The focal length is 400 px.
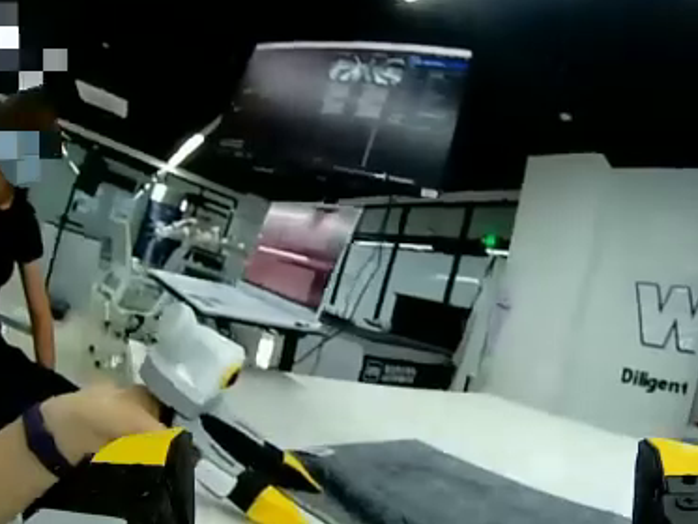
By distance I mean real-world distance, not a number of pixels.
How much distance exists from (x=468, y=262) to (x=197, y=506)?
13.714 feet

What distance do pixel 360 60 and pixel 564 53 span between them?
6.332 feet

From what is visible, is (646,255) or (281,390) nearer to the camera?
(281,390)

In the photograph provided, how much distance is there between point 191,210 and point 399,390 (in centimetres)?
557.0

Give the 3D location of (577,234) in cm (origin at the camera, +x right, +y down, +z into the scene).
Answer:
(172.4, -21.0, 265.2)

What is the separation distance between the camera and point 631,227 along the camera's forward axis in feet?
8.07

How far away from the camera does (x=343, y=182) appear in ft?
2.69

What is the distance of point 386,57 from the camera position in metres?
0.81

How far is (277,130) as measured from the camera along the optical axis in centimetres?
88.9

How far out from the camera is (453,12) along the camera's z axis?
2071 mm

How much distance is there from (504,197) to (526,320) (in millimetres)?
1687

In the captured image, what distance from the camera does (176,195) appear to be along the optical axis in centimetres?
574.0

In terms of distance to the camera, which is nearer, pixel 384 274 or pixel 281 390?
pixel 281 390

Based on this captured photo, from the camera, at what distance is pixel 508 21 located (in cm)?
196.0

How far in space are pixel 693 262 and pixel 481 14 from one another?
2252mm

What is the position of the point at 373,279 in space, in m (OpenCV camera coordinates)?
(0.322, 0.236, 5.240)

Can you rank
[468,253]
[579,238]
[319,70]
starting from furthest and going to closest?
[468,253], [579,238], [319,70]

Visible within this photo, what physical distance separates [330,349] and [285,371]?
185.7 cm

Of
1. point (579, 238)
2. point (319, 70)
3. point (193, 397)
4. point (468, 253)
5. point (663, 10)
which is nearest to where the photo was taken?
point (193, 397)

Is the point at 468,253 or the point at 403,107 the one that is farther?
the point at 468,253

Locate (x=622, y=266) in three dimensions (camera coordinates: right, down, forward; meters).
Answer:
(2.027, 0.037, 2.456)

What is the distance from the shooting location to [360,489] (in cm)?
34.4

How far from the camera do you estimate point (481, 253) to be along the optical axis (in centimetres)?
407.7
